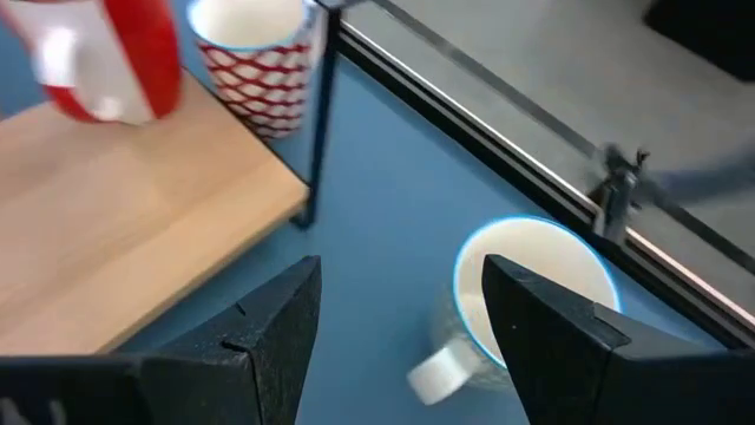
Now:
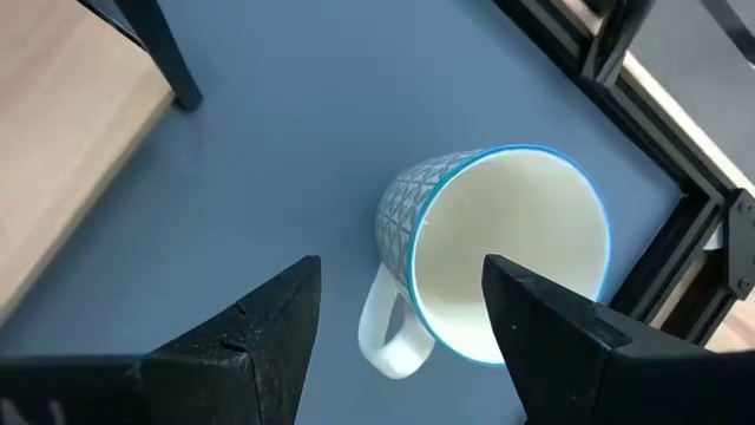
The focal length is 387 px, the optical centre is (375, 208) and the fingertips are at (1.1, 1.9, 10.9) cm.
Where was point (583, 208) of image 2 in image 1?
[590, 275]
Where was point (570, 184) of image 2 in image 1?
[572, 253]
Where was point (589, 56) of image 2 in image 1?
[597, 222]
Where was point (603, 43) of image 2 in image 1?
[606, 214]
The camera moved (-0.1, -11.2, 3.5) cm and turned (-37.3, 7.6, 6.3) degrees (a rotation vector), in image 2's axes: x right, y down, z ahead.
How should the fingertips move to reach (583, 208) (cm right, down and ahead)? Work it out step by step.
Same point in image 1: (590, 275)
Lens distortion: small
With the camera's turn undone = (590, 275) rotated by (37.3, -7.6, -6.3) degrees = (540, -13)
Disparity in y = -13 − 208 = -221 px
Pixels from centre = -13 − 208 = -221 px
Depth = (focal length × move down − pixels from centre × move ahead) ÷ disparity = (387 × (-11.2) − (-221) × 3.5) ÷ (-221) = (-4334.4 − (-773.5)) ÷ (-221) = -3560.9 ÷ (-221) = 16.1 cm
Right of the camera = (x − centre x) × depth ÷ focal length = (583 − 375) × 16.1 ÷ 387 = 8.7 cm
Down from the camera = (y − centre y) × depth ÷ focal length = (208 − 208) × 16.1 ÷ 387 = 0.0 cm
Offset = (right, down, depth) − fingertips = (8.7, 0.0, 16.1) − (1.1, 1.9, 10.9) = (7.6, -1.9, 5.2) cm
If I closed now, would that point be between the fingertips? no
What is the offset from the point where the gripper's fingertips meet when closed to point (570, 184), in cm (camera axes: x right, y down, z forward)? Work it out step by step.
Same point in image 1: (572, 253)
Lens distortion: small
With the camera's turn undone = (572, 253) rotated by (37.3, -7.6, -6.3) degrees = (526, -39)
Disparity in y = -39 − 184 = -223 px
Pixels from centre = -39 − 208 = -247 px
Depth = (focal length × move down − pixels from centre × move ahead) ÷ disparity = (387 × (-11.2) − (-247) × 3.5) ÷ (-223) = (-4334.4 − (-864.5)) ÷ (-223) = -3469.9 ÷ (-223) = 15.6 cm
Right of the camera = (x − centre x) × depth ÷ focal length = (570 − 375) × 15.6 ÷ 387 = 7.9 cm
Down from the camera = (y − centre y) × depth ÷ focal length = (184 − 208) × 15.6 ÷ 387 = -1.0 cm
Offset = (right, down, depth) − fingertips = (7.9, -1.0, 15.6) − (1.1, 1.9, 10.9) = (6.8, -2.9, 4.7) cm
If I closed now, would that point be between the fingertips? no
